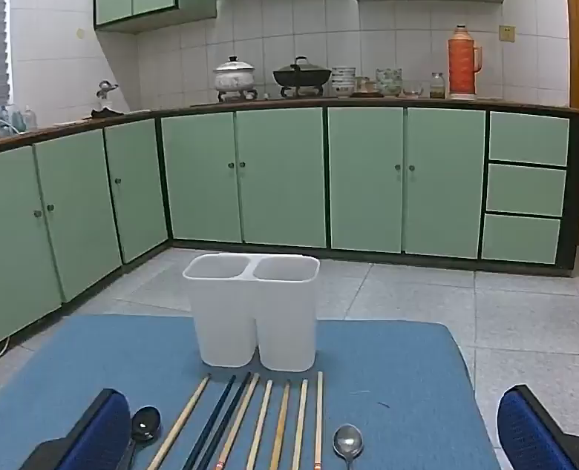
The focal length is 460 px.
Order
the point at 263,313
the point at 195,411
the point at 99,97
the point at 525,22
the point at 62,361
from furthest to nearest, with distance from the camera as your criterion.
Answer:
the point at 99,97 > the point at 525,22 > the point at 62,361 > the point at 263,313 > the point at 195,411

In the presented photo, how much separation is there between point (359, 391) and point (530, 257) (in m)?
1.748

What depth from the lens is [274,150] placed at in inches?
85.72

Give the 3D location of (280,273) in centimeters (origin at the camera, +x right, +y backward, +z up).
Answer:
(-1.0, -53.2, -4.5)

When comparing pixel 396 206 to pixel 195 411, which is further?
pixel 396 206

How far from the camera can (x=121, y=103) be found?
8.975 feet

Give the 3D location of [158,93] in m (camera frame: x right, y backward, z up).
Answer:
(-0.893, -2.909, 0.963)

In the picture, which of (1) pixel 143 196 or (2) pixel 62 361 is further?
(1) pixel 143 196

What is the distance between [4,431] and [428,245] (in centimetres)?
192.0

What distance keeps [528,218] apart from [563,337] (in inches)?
25.33

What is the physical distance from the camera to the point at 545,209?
1797 mm

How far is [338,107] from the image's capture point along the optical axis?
2.004 meters

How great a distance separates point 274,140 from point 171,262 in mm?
832

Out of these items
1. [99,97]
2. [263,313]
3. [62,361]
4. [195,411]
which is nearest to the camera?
[195,411]

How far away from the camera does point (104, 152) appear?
1983mm

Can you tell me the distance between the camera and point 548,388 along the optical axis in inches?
45.00

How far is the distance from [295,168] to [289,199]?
0.525ft

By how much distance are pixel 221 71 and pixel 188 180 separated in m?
0.622

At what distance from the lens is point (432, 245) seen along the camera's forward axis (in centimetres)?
204.7

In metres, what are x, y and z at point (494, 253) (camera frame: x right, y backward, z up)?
(0.938, -1.949, -0.076)

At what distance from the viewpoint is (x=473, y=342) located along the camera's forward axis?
1.433 metres

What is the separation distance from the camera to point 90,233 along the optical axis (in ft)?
6.313

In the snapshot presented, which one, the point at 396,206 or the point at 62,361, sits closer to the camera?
the point at 62,361
